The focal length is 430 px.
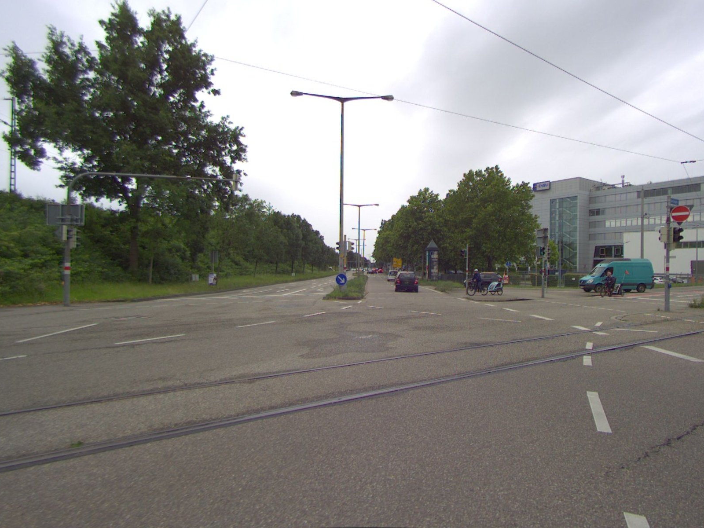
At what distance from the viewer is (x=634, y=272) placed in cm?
3552

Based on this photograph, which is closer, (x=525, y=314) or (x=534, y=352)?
(x=534, y=352)

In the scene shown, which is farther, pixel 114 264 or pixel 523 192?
pixel 523 192

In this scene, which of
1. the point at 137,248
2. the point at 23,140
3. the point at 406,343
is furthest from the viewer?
the point at 137,248

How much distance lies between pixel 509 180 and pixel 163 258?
143 feet

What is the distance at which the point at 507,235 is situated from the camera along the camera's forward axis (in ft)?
187

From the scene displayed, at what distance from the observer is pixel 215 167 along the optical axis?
42408 millimetres

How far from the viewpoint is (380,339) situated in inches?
324

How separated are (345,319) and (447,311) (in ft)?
12.0

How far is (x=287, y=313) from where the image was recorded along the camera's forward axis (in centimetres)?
1292

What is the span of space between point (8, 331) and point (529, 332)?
11348 mm

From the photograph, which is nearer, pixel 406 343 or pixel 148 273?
pixel 406 343

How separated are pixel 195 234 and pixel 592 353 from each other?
33.3 m

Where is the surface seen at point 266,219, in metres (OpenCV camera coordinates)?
(-11.64, -5.87, 59.85)

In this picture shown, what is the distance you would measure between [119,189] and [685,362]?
3809 cm

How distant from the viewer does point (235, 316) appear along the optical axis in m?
12.1

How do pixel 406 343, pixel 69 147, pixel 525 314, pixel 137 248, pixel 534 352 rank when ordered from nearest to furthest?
pixel 534 352 → pixel 406 343 → pixel 525 314 → pixel 69 147 → pixel 137 248

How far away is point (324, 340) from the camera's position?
8489 mm

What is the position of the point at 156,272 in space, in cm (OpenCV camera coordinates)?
(-1692, 67, 3842)

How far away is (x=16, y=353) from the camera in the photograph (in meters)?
7.37

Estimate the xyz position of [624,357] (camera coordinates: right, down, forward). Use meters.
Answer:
(4.38, 1.43, 6.76)

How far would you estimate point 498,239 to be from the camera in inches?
2194

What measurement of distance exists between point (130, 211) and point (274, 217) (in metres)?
38.5
